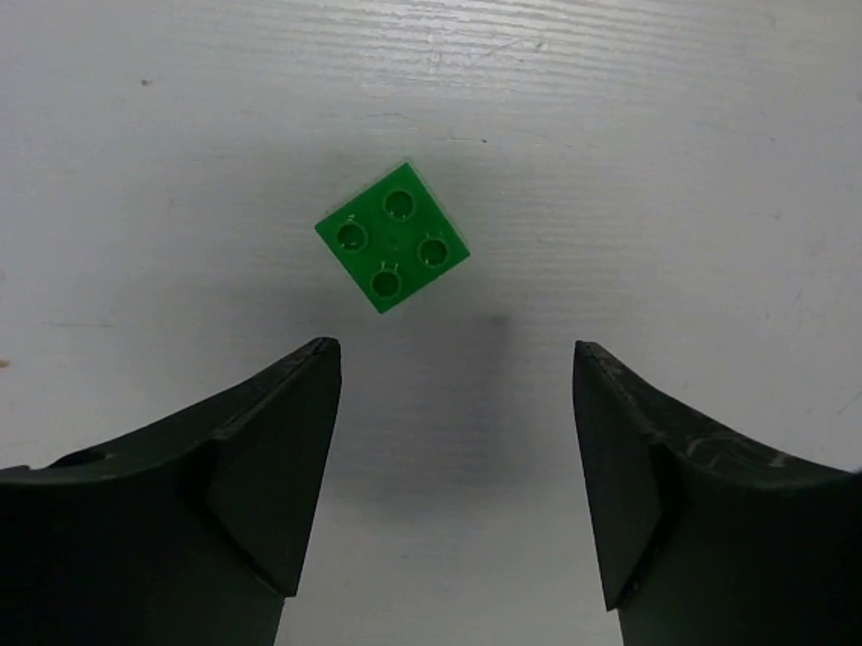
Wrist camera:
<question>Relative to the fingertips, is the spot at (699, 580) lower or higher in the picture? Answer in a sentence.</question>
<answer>The spot at (699, 580) is lower in the picture.</answer>
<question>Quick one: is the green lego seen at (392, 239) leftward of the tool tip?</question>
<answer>Yes.</answer>
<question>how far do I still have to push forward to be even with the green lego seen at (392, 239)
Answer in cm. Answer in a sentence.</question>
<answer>Ignoring sideways offset, the green lego seen at (392, 239) is ahead of the fingertips along the tool axis by 3.3 centimeters.</answer>
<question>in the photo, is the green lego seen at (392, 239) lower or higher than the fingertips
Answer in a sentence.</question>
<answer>In the photo, the green lego seen at (392, 239) appears higher than the fingertips.</answer>
